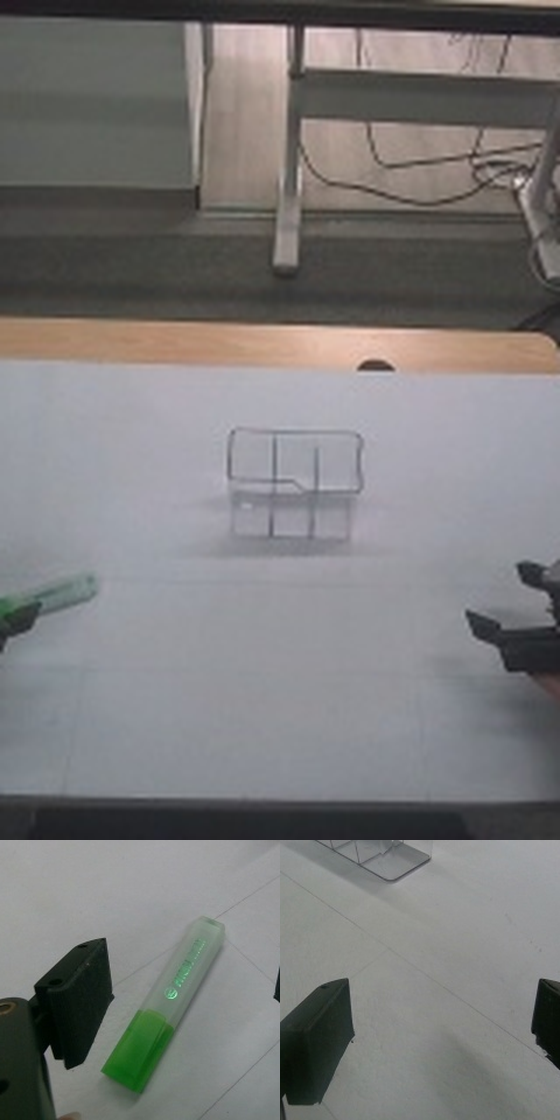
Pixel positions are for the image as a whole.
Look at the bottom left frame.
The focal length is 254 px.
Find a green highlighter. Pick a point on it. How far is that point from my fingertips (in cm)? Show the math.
Where the fingertips would meet: pixel (188, 969), depth ≈ 10.8 cm
Green highlighter: pixel (167, 1004), depth ≈ 14.9 cm
Forward = object depth - fingertip depth = 14.9 - 10.8 = 4.1 cm
Right of the fingertips ≈ -1.1 cm
Down from the fingertips ≈ 1.9 cm
Straight-line distance = sqrt(forward^2 + right^2 + down^2) = sqrt(4.1^2 + (-1.1)^2 + 1.9^2) = 4.7 cm
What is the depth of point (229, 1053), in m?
0.149
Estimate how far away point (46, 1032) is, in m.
0.078
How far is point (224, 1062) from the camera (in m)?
0.146
